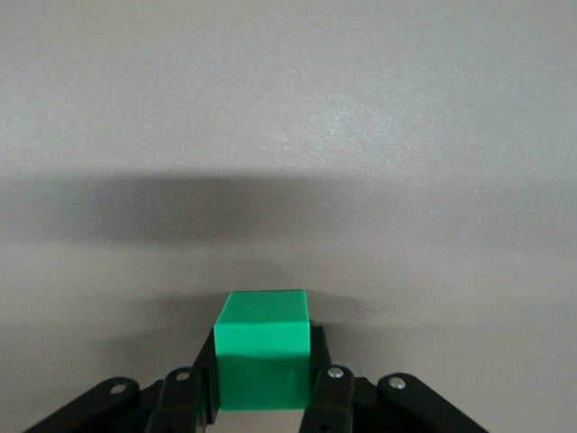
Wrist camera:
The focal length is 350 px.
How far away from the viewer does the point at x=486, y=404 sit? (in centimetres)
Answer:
16.4 cm or so.
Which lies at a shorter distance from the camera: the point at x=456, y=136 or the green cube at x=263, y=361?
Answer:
Should be the green cube at x=263, y=361.
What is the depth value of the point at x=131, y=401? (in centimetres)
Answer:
10.6 cm from the camera.
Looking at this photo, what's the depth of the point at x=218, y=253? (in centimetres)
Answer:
The camera is 15.0 cm from the point at x=218, y=253.
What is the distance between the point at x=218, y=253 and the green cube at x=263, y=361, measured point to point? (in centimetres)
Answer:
It comes to 5.0 cm.
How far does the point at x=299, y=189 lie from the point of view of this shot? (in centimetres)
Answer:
The point at x=299, y=189 sits about 14.6 cm away.
